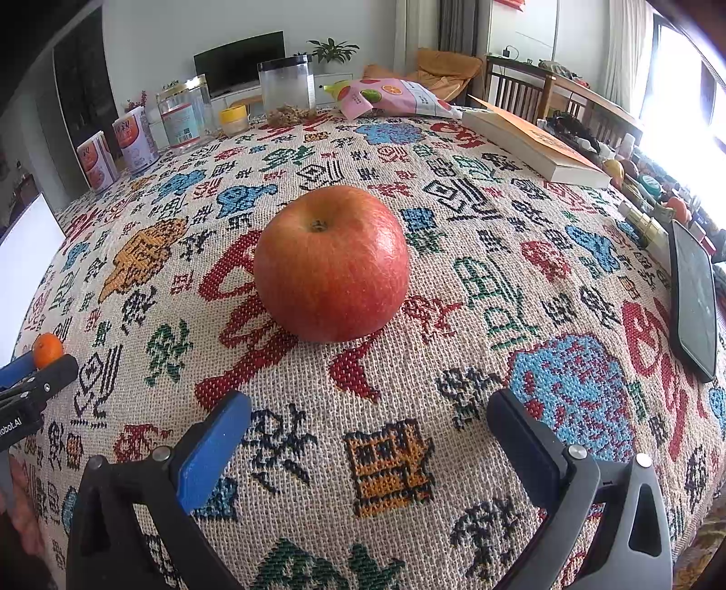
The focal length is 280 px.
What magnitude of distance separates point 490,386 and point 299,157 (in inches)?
10.89

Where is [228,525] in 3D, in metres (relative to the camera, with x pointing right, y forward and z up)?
(-0.055, 0.077, -0.085)

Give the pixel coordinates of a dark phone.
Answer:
[693, 300]

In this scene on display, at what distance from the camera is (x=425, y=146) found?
266 millimetres

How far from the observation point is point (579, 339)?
4.86 inches

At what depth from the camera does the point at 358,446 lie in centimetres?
10.0

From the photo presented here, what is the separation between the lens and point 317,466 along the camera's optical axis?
9.5cm

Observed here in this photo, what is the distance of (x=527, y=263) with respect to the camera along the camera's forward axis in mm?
158

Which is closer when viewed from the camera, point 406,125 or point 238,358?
point 238,358

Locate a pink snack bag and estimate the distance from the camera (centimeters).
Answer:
[390, 97], 31.8 centimeters

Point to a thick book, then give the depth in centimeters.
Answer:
(535, 144), 24.3 centimeters

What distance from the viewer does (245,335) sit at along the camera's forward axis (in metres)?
0.130

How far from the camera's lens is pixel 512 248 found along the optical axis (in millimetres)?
166

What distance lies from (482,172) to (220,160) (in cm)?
30.6

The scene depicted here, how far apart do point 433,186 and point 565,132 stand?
0.605 m

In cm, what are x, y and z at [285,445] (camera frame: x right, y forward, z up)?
(-3.2, 9.9, -5.3)

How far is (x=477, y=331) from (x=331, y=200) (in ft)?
0.294

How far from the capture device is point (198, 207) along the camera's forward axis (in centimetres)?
21.1

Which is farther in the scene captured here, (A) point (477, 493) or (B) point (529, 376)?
(B) point (529, 376)

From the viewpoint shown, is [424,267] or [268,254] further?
[424,267]
